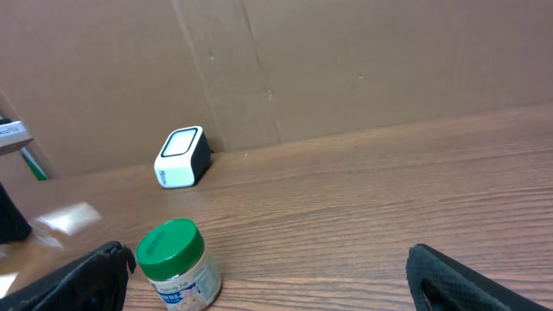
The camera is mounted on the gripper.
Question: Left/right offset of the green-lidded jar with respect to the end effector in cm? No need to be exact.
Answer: Left: 10 centimetres.

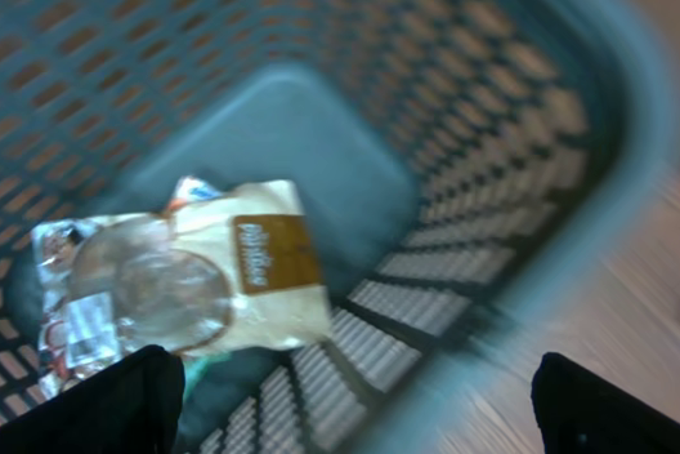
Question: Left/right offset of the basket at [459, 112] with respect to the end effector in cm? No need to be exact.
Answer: Right: 8 centimetres.

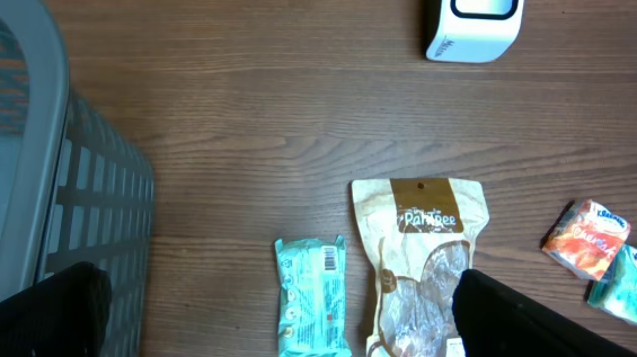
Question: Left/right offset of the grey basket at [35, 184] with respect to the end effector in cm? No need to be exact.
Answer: Left: 9 centimetres.

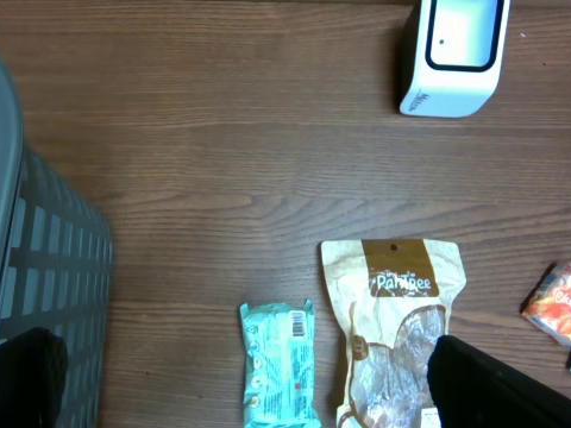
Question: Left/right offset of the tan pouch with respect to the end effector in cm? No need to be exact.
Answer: Right: 15 centimetres.

